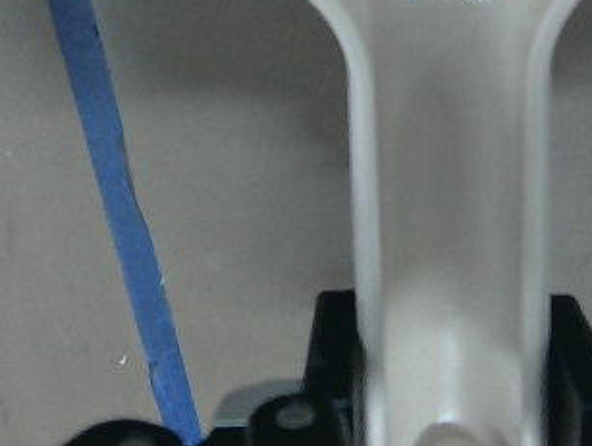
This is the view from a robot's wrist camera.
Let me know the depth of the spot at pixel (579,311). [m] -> The spot at pixel (579,311) sits about 0.141 m away.
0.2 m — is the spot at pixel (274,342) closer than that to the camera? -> Nope.
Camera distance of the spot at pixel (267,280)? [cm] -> That's 23.0 cm.
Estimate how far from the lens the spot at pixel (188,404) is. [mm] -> I'd say 246 mm.
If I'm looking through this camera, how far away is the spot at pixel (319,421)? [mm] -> Close to 108 mm.
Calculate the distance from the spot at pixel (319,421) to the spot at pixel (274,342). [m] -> Estimated: 0.129 m.
